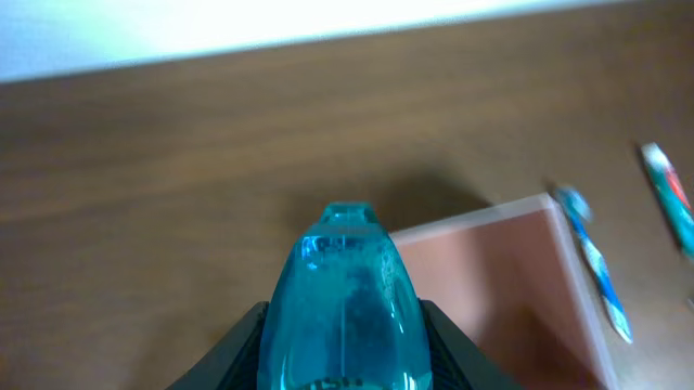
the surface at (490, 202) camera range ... 16.9 in
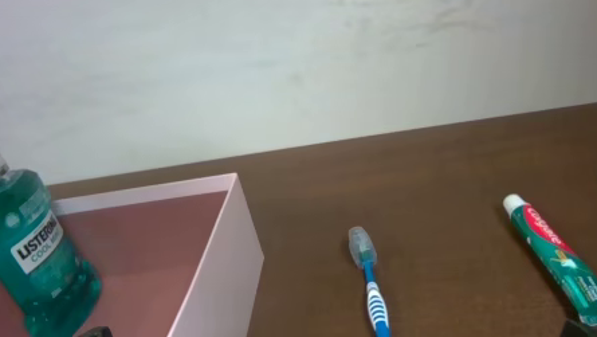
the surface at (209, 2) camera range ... 22.0 in
